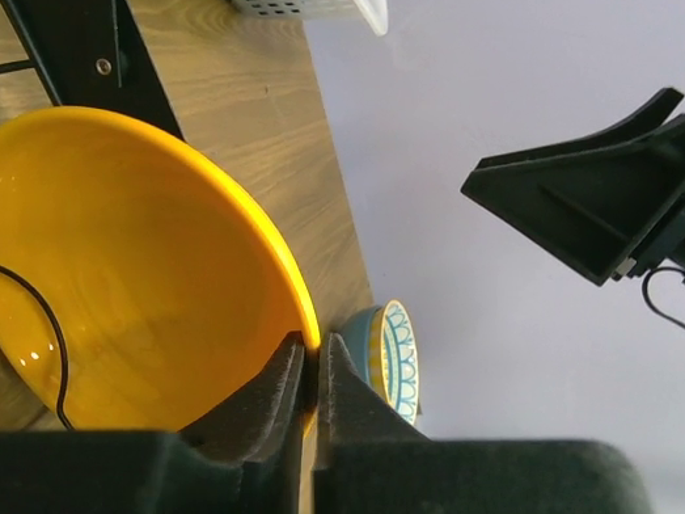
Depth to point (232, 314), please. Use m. 0.166 meters
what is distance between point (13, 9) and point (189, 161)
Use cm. 11.7 centimeters
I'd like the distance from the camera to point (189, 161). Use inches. 4.9 inches
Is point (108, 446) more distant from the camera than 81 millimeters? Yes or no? no
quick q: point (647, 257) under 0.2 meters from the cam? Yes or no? no
